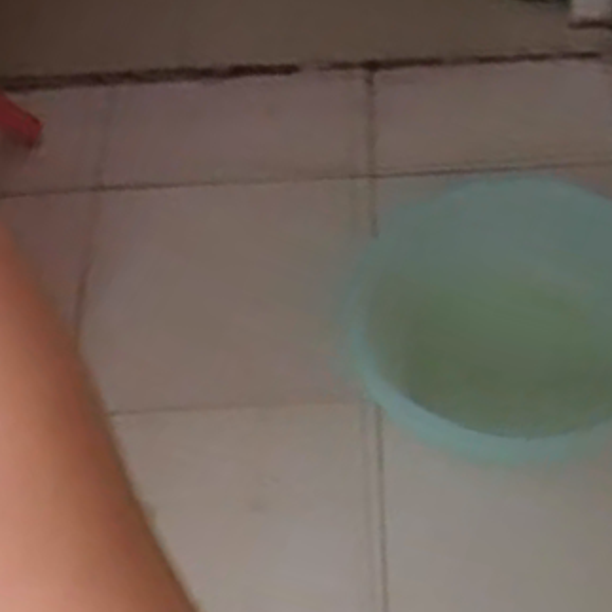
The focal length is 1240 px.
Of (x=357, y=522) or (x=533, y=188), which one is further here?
(x=533, y=188)

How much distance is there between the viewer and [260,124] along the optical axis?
1486 mm

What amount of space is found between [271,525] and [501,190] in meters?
0.413

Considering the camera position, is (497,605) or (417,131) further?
(417,131)

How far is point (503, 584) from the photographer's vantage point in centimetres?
103.8

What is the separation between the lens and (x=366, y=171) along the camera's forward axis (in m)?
1.393

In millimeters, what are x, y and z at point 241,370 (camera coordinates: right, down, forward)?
(-63, 64, 1235)

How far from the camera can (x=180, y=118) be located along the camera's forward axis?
1512 millimetres

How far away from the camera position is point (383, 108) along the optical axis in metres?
1.513

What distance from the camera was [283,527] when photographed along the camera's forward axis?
112.6cm

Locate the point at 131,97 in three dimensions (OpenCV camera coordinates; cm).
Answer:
(-20.4, -24.5, 152.7)

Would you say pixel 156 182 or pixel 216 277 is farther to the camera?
pixel 156 182

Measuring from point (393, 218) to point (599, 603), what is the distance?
475mm

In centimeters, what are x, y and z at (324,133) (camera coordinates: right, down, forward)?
(2.3, -19.5, 144.4)

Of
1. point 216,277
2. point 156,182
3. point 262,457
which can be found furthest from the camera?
point 156,182

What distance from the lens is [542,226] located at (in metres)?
1.228

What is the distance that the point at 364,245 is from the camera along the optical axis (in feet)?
4.226

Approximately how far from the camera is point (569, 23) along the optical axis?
153.7cm

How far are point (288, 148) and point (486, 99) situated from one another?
244 millimetres

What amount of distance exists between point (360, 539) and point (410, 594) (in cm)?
7.0

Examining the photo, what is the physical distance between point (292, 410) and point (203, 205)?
13.04 inches

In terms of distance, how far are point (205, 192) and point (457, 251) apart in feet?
1.068

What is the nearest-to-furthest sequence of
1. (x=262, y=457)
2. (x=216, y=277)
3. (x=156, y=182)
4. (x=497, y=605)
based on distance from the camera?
(x=497, y=605)
(x=262, y=457)
(x=216, y=277)
(x=156, y=182)
